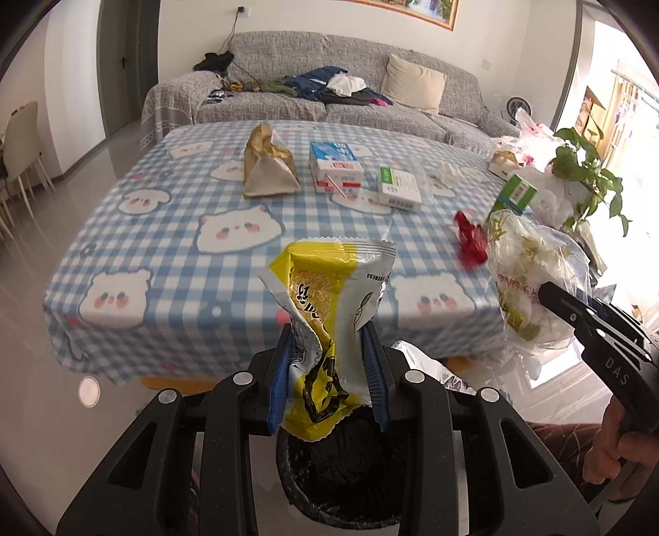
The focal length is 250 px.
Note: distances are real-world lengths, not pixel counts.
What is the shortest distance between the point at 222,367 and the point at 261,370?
232 millimetres

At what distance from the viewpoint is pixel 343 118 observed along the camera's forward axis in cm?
103.0

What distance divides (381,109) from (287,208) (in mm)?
1144

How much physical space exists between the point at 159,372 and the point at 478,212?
1.941 ft

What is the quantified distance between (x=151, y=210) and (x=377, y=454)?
2.174 feet

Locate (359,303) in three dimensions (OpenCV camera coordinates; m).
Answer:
(0.015, 0.016, 0.120)

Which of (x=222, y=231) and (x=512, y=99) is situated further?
(x=512, y=99)

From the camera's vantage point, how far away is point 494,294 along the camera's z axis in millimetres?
268

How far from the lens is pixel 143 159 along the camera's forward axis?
0.406m

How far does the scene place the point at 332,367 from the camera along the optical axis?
10.4cm

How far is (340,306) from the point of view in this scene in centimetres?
11.7

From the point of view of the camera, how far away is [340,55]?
1237mm

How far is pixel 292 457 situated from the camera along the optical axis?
0.979ft

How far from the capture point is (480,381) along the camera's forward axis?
65.5 cm

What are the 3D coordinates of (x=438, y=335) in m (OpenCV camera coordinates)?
(0.135, 0.078, 0.278)

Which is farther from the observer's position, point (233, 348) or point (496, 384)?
point (496, 384)

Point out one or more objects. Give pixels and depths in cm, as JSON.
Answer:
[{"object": "black-lined trash bin", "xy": [325, 470], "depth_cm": 44.9}, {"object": "yellow snack wrapper", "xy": [329, 288], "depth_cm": 11.5}]

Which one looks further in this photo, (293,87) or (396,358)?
(293,87)
